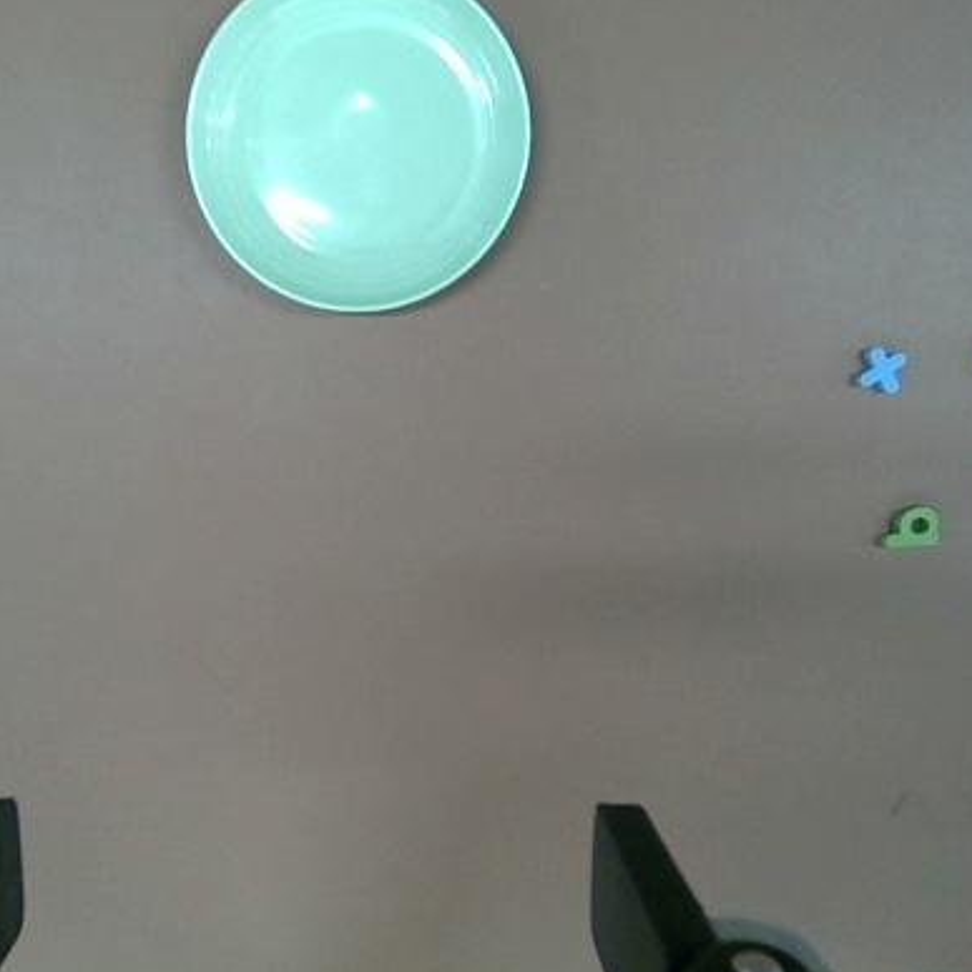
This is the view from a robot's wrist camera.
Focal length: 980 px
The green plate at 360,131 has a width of 20.1 cm.
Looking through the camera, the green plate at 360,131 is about 58.1 cm away.
